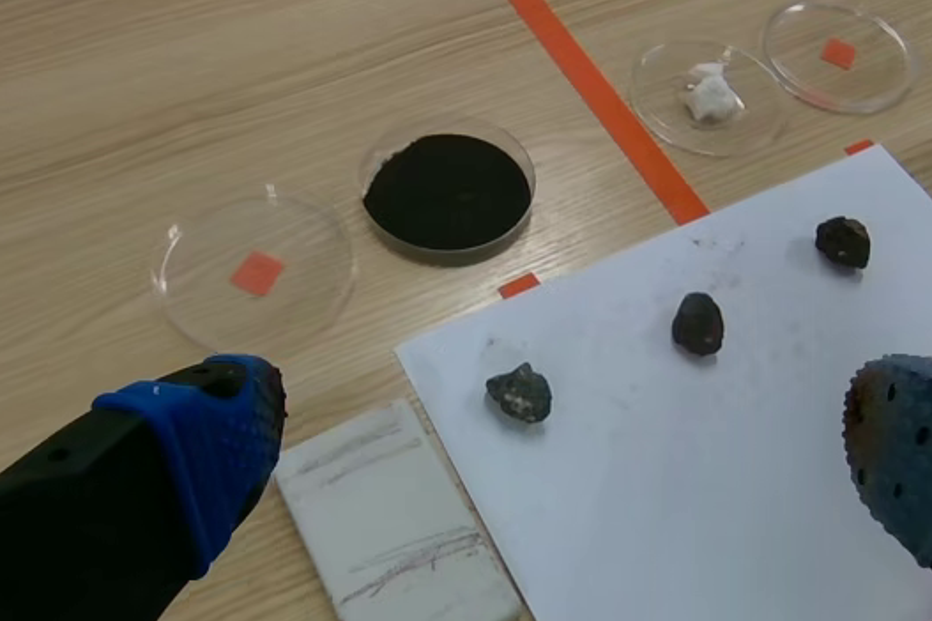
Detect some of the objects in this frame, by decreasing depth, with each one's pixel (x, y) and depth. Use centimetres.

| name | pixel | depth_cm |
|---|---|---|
| clear petri dish | [833, 57] | 42.2 |
| clear petri dish | [662, 78] | 40.4 |
| white cotton piece | [711, 99] | 38.3 |
| black powder | [441, 191] | 35.6 |
| dark rock | [844, 241] | 34.1 |
| clear petri dish | [469, 250] | 34.1 |
| clear petri dish | [264, 273] | 33.3 |
| dark rock | [697, 326] | 31.6 |
| dark rock | [524, 395] | 29.5 |
| blue plastic object | [220, 453] | 9.6 |

